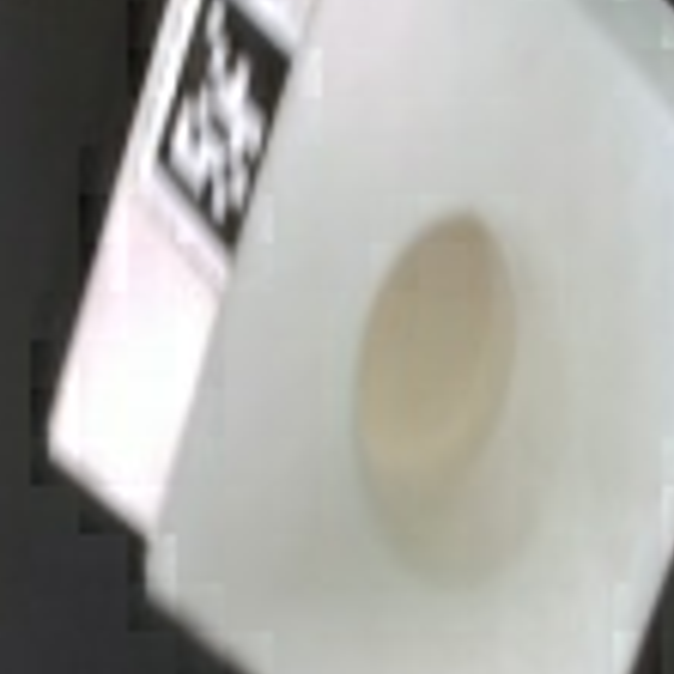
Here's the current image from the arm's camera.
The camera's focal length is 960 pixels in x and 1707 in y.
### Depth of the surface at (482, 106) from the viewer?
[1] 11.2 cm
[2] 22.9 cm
1

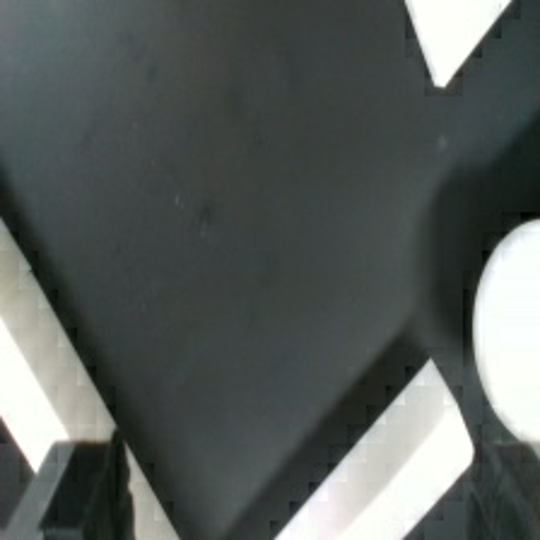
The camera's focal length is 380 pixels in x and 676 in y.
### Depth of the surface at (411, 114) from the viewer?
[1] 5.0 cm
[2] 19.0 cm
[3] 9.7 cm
2

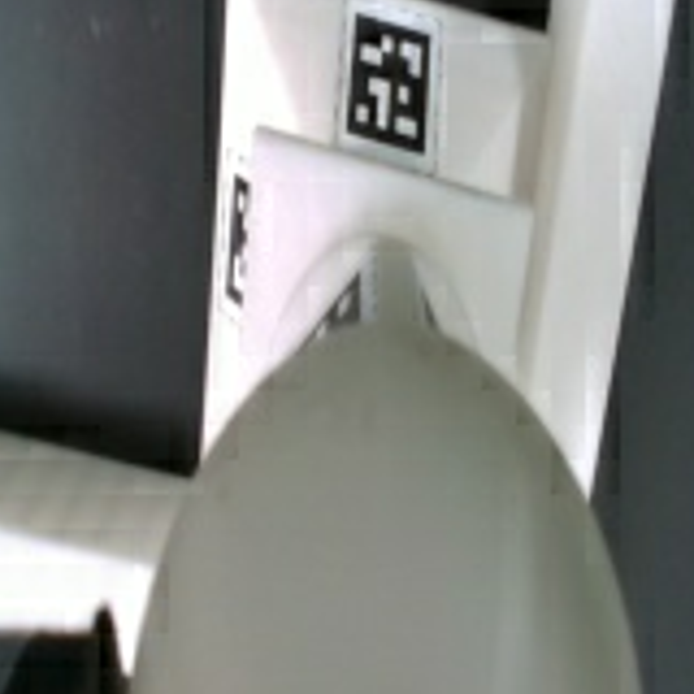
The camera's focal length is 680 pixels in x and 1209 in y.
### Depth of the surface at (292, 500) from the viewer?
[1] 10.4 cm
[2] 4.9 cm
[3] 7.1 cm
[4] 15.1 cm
3

